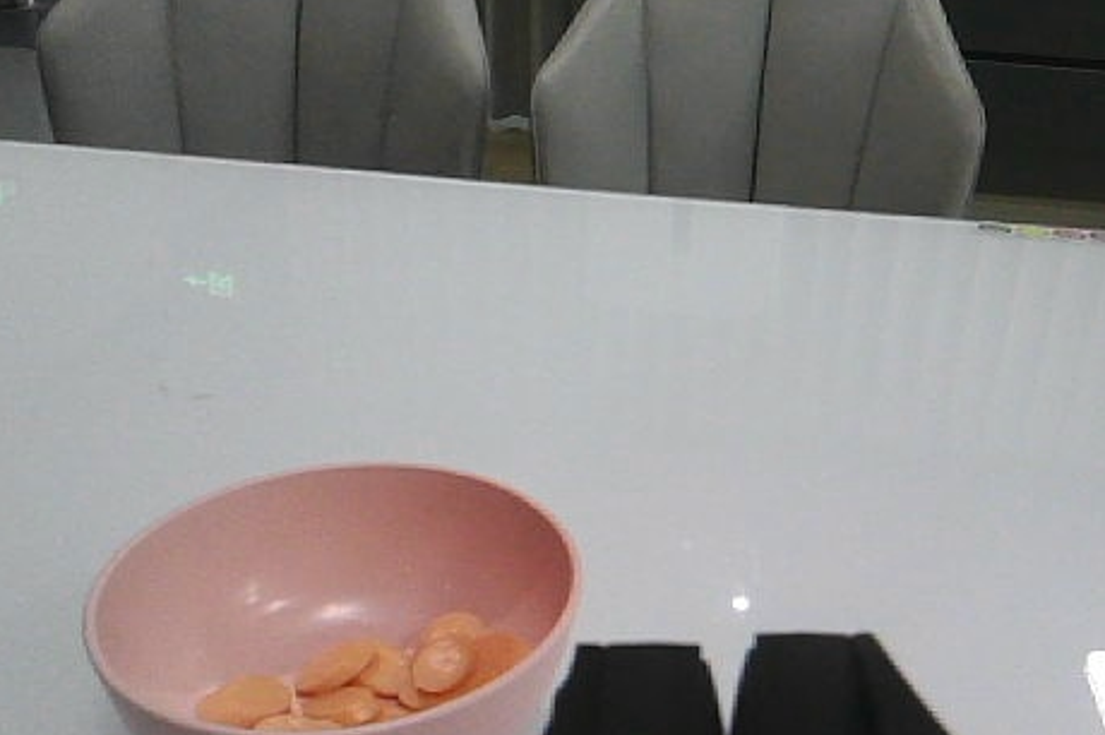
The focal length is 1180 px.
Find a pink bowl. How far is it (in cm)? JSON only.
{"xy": [303, 560], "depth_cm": 38.8}
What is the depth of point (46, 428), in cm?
52.3
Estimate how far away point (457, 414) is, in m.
0.563
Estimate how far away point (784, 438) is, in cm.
56.1
